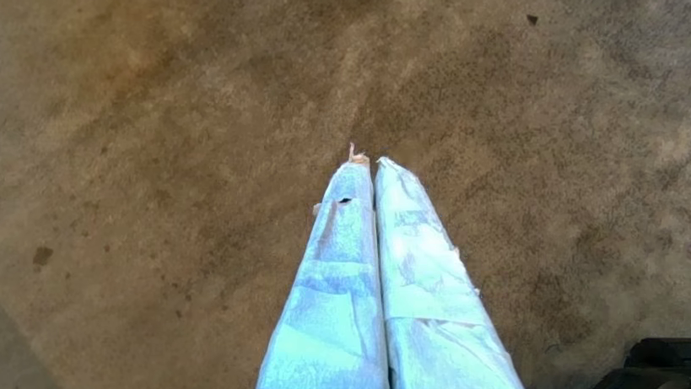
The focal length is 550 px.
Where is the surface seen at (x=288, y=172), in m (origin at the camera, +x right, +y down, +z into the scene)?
(-0.066, -0.025, 0.620)

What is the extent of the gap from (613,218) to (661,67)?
0.606ft

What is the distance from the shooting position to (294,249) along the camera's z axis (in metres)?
0.609

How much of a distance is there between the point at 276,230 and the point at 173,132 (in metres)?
0.166

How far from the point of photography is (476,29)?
646 millimetres

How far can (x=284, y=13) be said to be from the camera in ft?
2.111

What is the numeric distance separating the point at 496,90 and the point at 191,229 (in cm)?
38.3

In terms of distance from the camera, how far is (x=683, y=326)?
609mm

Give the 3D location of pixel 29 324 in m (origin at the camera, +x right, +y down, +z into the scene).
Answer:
(-0.356, 0.146, 0.593)

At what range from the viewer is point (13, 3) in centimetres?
63.9

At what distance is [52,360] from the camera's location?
1.932 ft

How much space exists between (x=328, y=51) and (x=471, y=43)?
0.166 m

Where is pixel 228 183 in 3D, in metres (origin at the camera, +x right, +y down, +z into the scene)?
(-0.134, -0.013, 0.617)

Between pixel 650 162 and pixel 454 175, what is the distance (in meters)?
0.222

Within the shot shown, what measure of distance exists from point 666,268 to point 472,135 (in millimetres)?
258

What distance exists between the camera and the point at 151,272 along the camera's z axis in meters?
0.603

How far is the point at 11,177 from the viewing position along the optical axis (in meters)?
0.614

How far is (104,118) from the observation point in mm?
623
